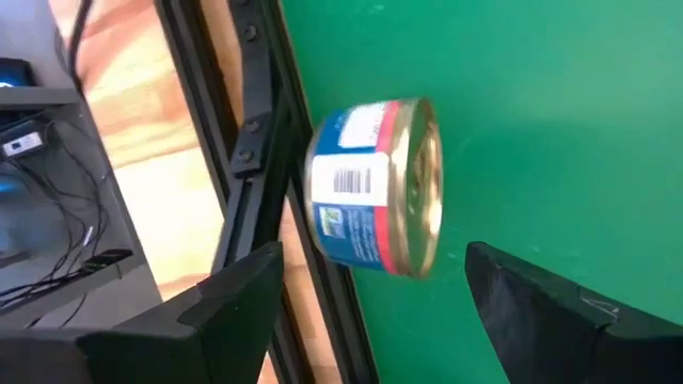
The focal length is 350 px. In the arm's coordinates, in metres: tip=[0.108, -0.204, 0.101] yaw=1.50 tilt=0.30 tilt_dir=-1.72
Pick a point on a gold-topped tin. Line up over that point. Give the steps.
Gold-topped tin: pixel (380, 187)
Spot straight below the gripper: (393, 221)
Offset right in the picture ≈ -0.006 m
Offset up in the picture ≈ 0.013 m
Picture right, in the arm's axes = (cos(yaw), sin(yaw)) = (cos(1.50), sin(1.50)) = (0.071, 0.997)
Picture up, in the arm's axes = (-sin(yaw), cos(yaw)) = (-0.997, 0.071)
Move = offset right × picture right + offset up × picture up = -0.006 × (0.071, 0.997) + 0.013 × (-0.997, 0.071) = (-0.013, -0.005) m
Target = tip + move = (0.108, -0.204) + (-0.013, -0.005) = (0.095, -0.209) m
Distance to move = √((-0.013)² + (-0.005)²) = 0.014 m
Lined up before the move (within 0.02 m)? 0.014 < 0.02, so yes
